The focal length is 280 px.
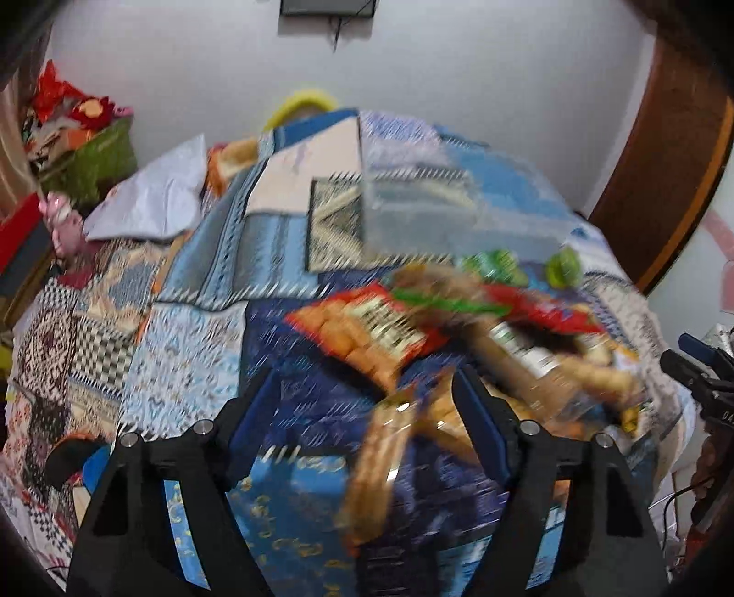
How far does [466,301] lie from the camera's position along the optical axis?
19.2 cm

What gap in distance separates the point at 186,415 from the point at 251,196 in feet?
0.98

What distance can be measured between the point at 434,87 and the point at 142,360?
1483mm

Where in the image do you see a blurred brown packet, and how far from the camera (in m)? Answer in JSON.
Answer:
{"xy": [381, 459], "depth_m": 0.129}

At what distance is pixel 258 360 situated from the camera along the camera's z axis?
21.3 cm

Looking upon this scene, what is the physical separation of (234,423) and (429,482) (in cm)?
13.3

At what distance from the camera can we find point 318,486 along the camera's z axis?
151 mm

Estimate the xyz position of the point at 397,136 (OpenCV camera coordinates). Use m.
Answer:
(0.056, -0.306, 0.477)

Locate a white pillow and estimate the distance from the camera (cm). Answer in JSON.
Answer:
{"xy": [152, 198], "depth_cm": 54.8}

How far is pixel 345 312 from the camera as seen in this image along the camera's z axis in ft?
0.62

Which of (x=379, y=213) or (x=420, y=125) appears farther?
(x=420, y=125)

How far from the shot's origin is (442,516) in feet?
0.43

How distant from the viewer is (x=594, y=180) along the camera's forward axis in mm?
1511

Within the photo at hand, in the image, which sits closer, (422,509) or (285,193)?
(422,509)

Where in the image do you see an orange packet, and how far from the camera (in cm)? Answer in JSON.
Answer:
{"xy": [363, 331], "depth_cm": 18.6}

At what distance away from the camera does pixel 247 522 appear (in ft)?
0.42

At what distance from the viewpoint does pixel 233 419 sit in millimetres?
73

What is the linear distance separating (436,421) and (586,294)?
0.29 meters

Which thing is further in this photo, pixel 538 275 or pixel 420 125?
pixel 420 125

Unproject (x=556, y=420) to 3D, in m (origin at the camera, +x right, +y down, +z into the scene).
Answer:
(0.120, 0.079, 0.138)
